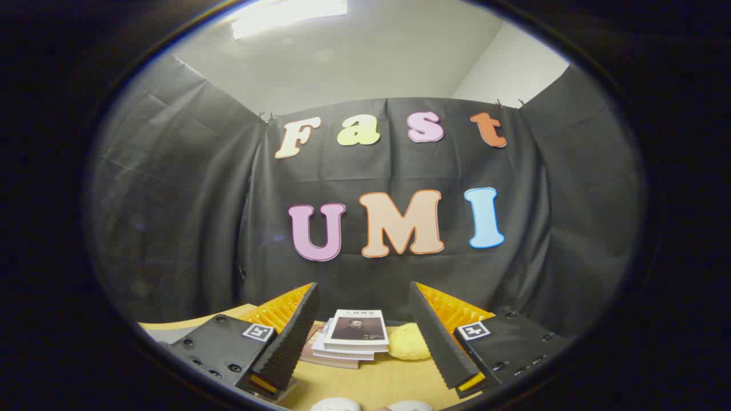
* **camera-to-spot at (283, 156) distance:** 109.1 cm
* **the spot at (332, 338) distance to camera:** 38.4 cm
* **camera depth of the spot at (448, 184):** 84.6 cm
